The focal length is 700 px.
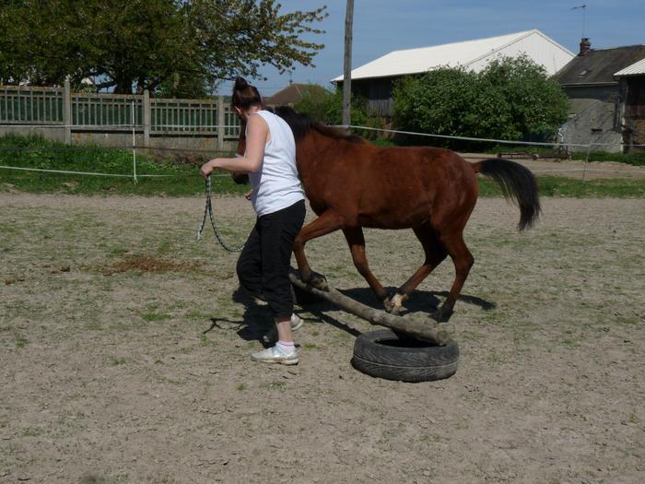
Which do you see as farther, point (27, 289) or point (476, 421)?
point (27, 289)

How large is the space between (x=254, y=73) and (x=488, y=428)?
22.0 metres

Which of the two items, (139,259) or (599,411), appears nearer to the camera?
(599,411)

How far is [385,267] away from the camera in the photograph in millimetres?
7887

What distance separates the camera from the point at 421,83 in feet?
124

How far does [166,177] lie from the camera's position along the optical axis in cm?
1536

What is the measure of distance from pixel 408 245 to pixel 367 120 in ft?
107

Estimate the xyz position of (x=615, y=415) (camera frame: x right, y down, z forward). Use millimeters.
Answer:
(1670, 986, 3986)

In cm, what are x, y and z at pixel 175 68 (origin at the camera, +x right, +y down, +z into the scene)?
(-475, -559, 2262)

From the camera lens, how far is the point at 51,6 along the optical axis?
2062 centimetres

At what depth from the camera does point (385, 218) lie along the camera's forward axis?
18.6ft

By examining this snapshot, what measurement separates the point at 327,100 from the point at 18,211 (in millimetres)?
31576

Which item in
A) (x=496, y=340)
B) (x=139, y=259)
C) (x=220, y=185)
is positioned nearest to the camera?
(x=496, y=340)

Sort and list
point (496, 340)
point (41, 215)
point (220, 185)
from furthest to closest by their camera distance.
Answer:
point (220, 185)
point (41, 215)
point (496, 340)

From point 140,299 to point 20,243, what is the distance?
297 centimetres

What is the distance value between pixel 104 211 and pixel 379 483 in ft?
29.7

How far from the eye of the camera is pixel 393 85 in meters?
45.2

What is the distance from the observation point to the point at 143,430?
357 cm

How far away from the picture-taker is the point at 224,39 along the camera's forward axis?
23172 millimetres

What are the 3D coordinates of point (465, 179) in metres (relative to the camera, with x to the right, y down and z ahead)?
(1.17, -0.51, 5.73)

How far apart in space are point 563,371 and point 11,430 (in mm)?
3391

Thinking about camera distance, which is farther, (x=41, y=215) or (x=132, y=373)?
(x=41, y=215)

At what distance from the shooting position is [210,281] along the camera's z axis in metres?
6.85
